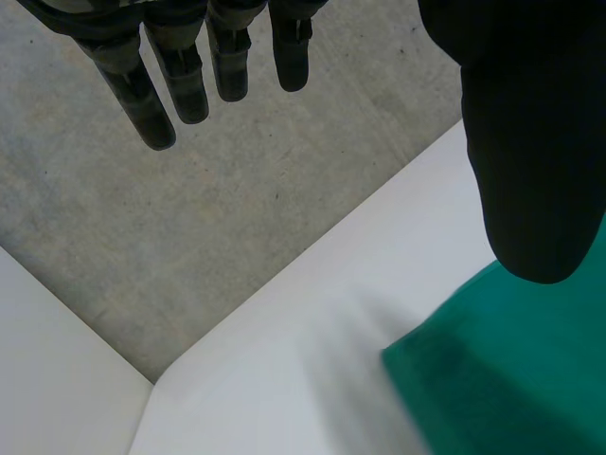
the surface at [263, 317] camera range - 50.9 centimetres
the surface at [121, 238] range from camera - 57.3 centimetres
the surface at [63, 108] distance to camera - 52.8 centimetres
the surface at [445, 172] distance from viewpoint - 48.5 centimetres
